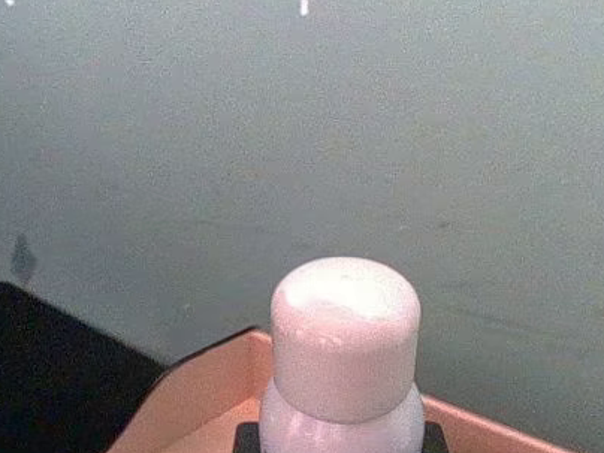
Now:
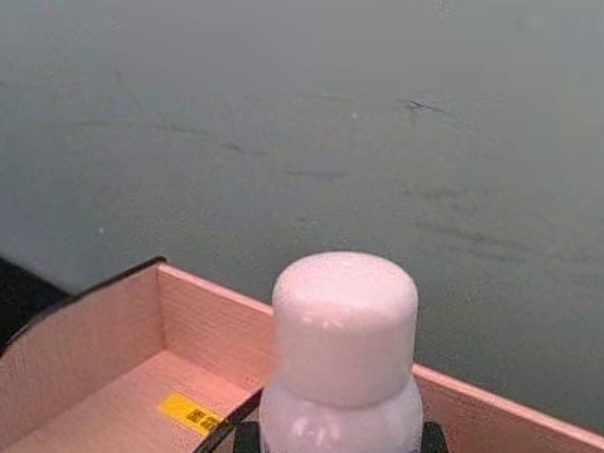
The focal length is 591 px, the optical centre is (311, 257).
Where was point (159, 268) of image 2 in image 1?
[252, 334]
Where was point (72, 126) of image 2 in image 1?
[171, 223]
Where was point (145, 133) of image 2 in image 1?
[233, 232]
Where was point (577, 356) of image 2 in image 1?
[565, 410]
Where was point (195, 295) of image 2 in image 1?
hidden
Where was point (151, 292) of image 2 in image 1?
[245, 353]
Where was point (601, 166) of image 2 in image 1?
[575, 271]
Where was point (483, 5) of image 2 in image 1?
[491, 160]
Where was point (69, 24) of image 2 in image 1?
[179, 149]
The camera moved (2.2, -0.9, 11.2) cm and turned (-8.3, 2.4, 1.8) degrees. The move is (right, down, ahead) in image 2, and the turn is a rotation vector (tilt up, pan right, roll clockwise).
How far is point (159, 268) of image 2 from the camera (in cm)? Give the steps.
In image 1: (252, 334)
Lens distortion: small
Without the rotation = (252, 334) rotated by (8.3, -2.4, -1.8) degrees = (229, 250)
Disparity in x = 229 − 159 = 70 px
Pixels from centre = 229 − 311 = -82 px
Depth = (focal length × move right − pixels from centre × move ahead) / disparity = (591 × 2.2 − (-82) × 11.2) / 70 = (1300.2 − (-918.4)) / 70 = 2218.6 / 70 = 31.7 cm
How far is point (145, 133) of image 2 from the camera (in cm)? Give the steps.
In image 1: (233, 232)
Lens distortion: small
Without the rotation = (233, 232) rotated by (8.3, -2.4, -1.8) degrees = (204, 148)
Disparity in x = 204 − 145 = 59 px
Pixels from centre = 204 − 311 = -107 px
Depth = (focal length × move right − pixels from centre × move ahead) / disparity = (591 × 2.2 − (-107) × 11.2) / 59 = (1300.2 − (-1198.4)) / 59 = 2498.6 / 59 = 42.3 cm
